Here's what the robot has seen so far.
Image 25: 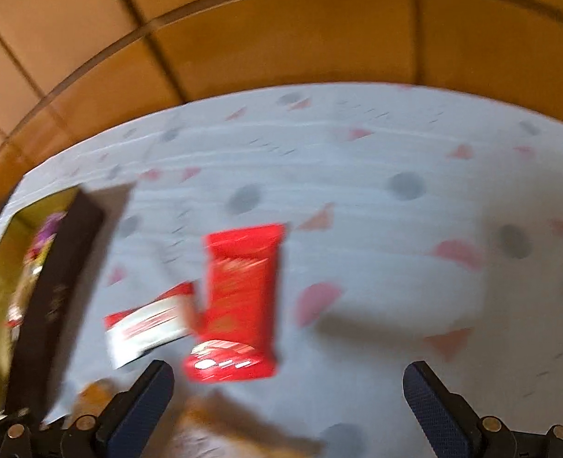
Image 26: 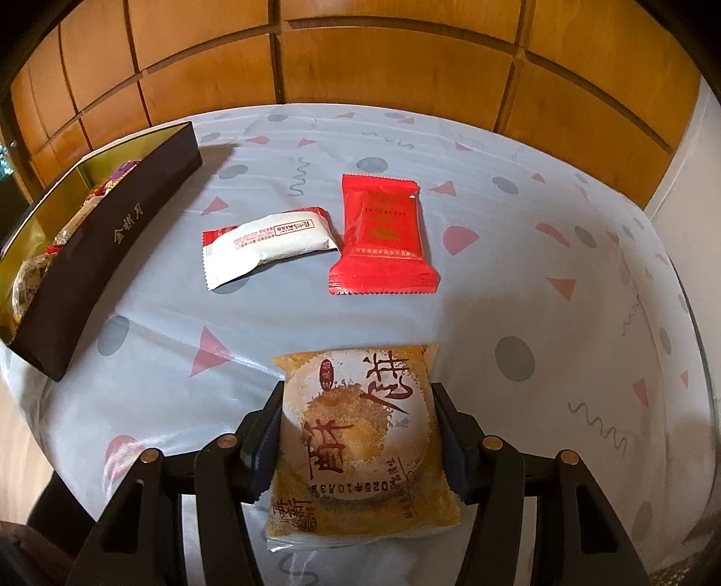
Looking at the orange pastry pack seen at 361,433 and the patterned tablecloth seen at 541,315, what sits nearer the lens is the orange pastry pack.
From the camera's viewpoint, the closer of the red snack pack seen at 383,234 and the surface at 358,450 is the surface at 358,450.
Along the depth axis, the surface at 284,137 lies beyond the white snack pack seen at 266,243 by 12 centimetres.
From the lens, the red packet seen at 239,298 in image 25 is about 19 centimetres away.
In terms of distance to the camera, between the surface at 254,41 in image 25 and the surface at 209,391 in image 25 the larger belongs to the surface at 254,41 in image 25.
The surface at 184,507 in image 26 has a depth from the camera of 9 centimetres.
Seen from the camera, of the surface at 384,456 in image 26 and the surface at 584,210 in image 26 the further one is the surface at 584,210 in image 26.
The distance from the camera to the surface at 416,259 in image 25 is 19 centimetres.
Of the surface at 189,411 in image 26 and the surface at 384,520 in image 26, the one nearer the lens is the surface at 384,520 in image 26.
